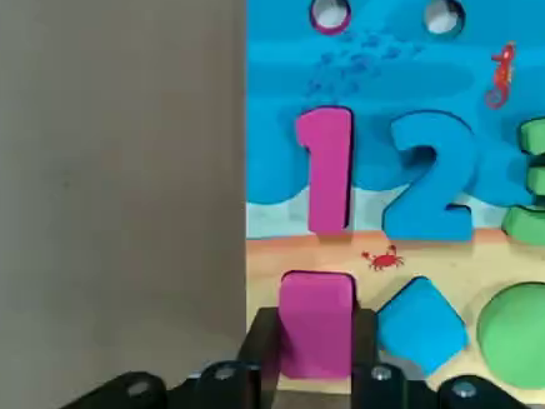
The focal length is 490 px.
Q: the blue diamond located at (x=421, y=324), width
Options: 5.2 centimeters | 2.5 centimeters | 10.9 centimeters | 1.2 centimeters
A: 2.5 centimeters
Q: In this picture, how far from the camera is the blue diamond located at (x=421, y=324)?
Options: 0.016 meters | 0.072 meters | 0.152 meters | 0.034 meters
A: 0.152 meters
